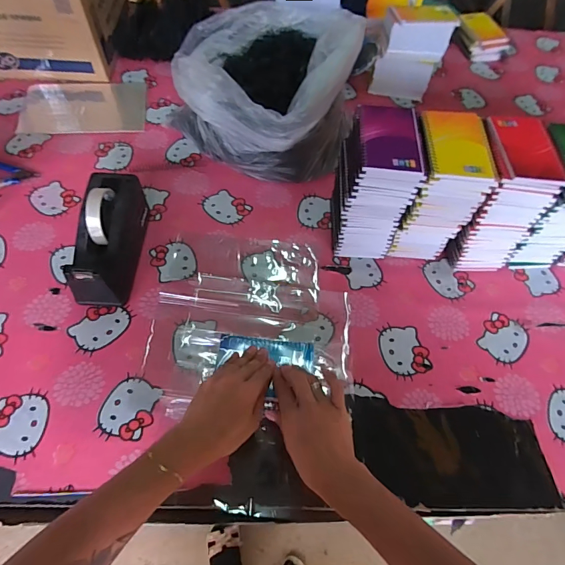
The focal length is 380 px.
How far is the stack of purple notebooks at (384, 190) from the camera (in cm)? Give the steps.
Edges: (391, 106), (368, 258)
Physical size ~ 24.5 cm
Size in pixels = sqrt((391 - 368)**2 + (258 - 106)**2) = 154 px
Depth = focal length * physical size / size in pixels = 380 * 24.5 / 154 = 60.5 cm
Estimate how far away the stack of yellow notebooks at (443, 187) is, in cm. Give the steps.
Edges: (466, 113), (430, 260)
Physical size ~ 24.3 cm
Size in pixels = sqrt((466 - 430)**2 + (260 - 113)**2) = 151 px
Depth = focal length * physical size / size in pixels = 380 * 24.3 / 151 = 61.2 cm
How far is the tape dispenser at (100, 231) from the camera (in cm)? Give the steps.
Edges: (123, 173), (90, 305)
Physical size ~ 21.2 cm
Size in pixels = sqrt((123 - 90)**2 + (305 - 173)**2) = 136 px
Depth = focal length * physical size / size in pixels = 380 * 21.2 / 136 = 59.2 cm
